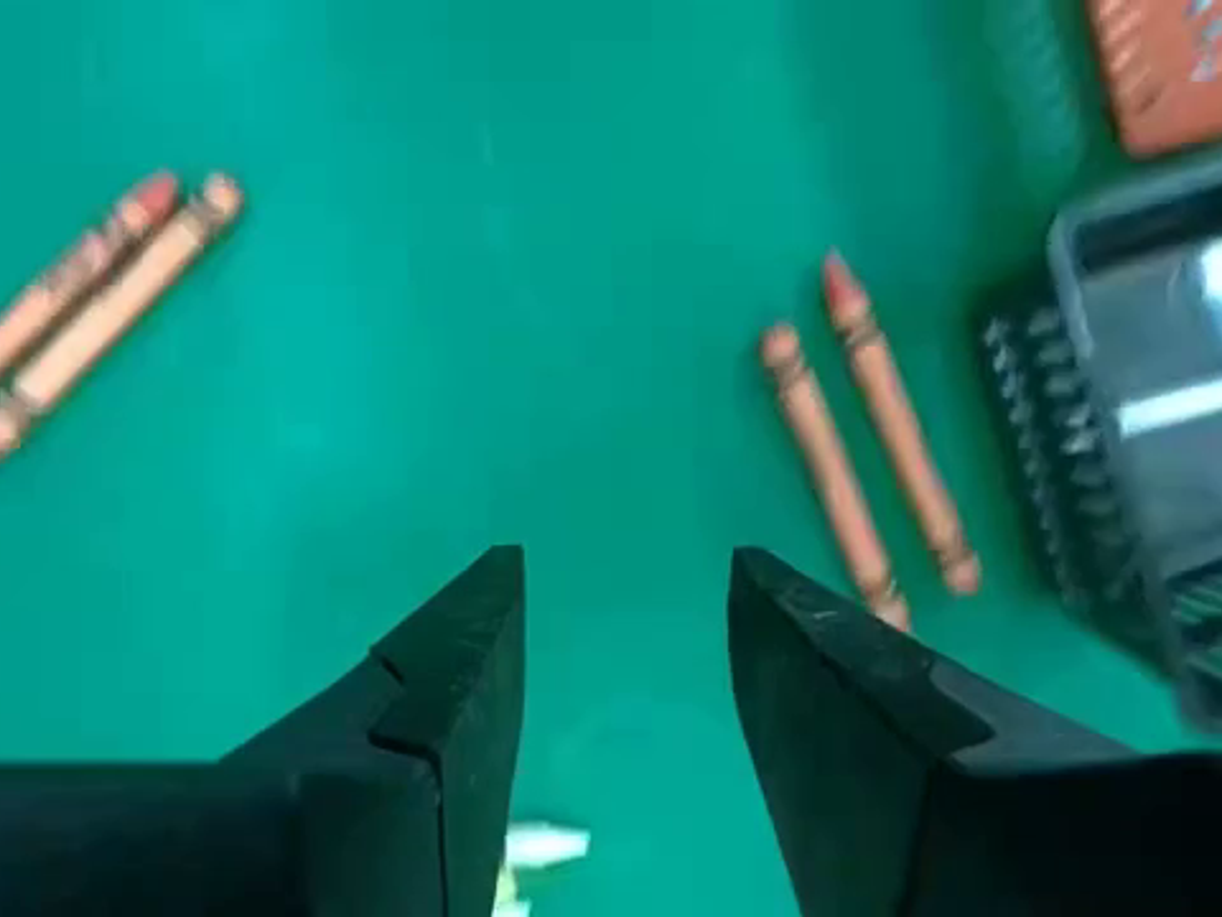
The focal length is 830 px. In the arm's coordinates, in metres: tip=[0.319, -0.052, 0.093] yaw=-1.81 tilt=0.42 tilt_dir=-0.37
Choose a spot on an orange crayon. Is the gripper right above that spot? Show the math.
Orange crayon: pixel (47, 301)
Where the gripper would land: (586, 548)
Gap right in the image ≈ -0.125 m
Gap up in the image ≈ 0.056 m
Image right, in the arm's axes = (cos(yaw), sin(yaw)) = (cos(-1.81), sin(-1.81)) = (-0.237, -0.972)
Image up, in the arm's axes = (-sin(yaw), cos(yaw)) = (0.972, -0.237)
Move = gap right × image right + gap up × image up = -0.125 × (-0.237, -0.972) + 0.056 × (0.972, -0.237) = (0.084, 0.108) m
Goal = tip + move = (0.319, -0.052) + (0.084, 0.108) = (0.403, 0.056) m
Length of the move = √(0.084² + 0.108²) = 0.137 m
Lined up (within 0.02 m)? 0.137 ≥ 0.02, so no
